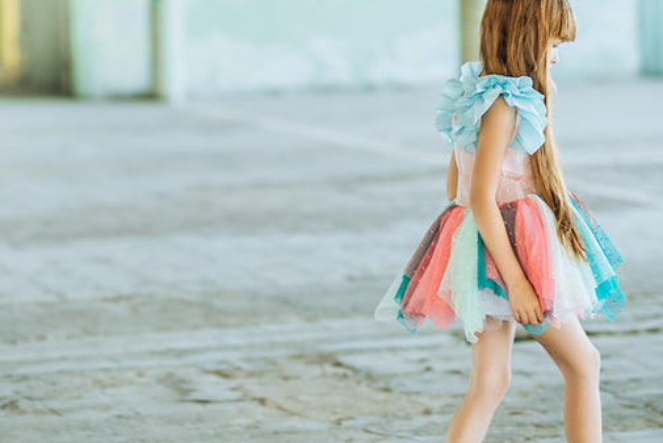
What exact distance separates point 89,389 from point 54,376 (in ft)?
0.93

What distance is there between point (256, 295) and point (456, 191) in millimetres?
3684

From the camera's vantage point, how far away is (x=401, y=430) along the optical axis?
226 inches

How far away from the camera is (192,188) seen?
39.6ft

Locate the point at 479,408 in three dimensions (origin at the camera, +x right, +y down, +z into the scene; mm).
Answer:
(377, 474, 4527)

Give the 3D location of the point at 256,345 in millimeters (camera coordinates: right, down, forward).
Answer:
(-301, 496, 7112)

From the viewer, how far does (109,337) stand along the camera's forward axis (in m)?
7.29

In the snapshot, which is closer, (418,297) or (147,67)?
(418,297)

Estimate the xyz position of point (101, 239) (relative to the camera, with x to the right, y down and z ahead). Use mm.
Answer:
(-1292, 104, 9913)

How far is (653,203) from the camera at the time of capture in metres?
10.9

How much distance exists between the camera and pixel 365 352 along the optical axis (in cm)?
696

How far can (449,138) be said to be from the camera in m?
4.54

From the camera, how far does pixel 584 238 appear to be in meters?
4.51

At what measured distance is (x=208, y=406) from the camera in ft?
19.9

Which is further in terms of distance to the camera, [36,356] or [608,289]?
[36,356]

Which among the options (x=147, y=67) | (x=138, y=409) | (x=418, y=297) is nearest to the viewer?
(x=418, y=297)

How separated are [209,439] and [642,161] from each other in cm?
799

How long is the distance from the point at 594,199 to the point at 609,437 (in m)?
5.57

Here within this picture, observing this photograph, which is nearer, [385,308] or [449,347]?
[385,308]

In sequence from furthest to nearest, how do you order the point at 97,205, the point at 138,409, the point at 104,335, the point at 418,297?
the point at 97,205 > the point at 104,335 > the point at 138,409 > the point at 418,297

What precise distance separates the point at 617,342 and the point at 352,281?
180 cm

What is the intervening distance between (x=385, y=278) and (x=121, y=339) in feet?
5.76

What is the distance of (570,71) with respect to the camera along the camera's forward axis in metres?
21.0
